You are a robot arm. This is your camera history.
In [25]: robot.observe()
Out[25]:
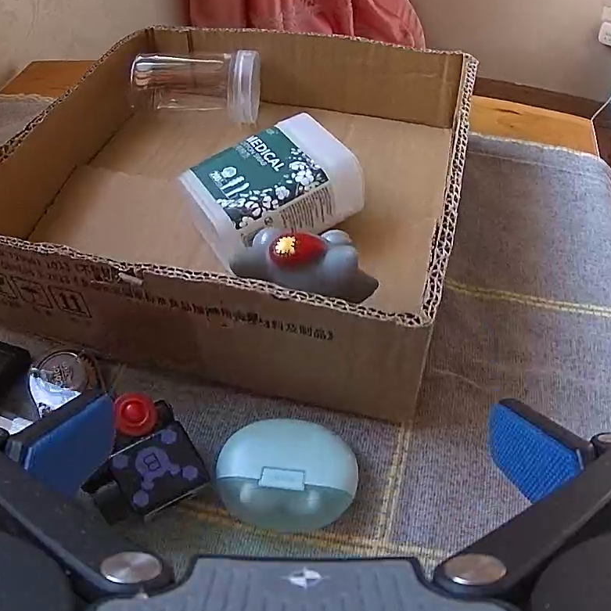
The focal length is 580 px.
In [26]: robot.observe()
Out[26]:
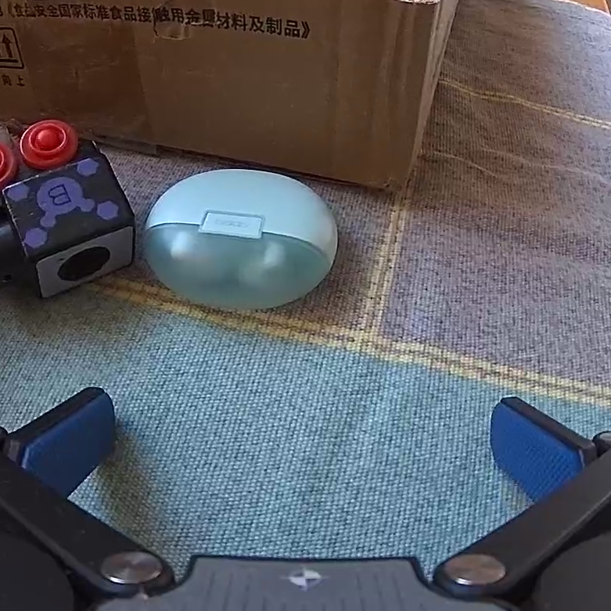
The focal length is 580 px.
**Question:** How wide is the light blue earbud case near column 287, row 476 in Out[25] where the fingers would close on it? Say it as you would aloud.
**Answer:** Six centimetres

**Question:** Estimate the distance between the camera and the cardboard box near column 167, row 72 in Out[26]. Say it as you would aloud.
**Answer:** Nineteen centimetres

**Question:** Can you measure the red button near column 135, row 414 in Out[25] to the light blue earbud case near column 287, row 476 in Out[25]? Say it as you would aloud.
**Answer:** Seven centimetres

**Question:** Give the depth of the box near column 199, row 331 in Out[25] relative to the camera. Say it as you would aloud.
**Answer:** Twenty-five centimetres

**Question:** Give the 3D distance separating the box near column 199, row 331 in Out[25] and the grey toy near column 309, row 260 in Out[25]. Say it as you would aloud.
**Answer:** Six centimetres

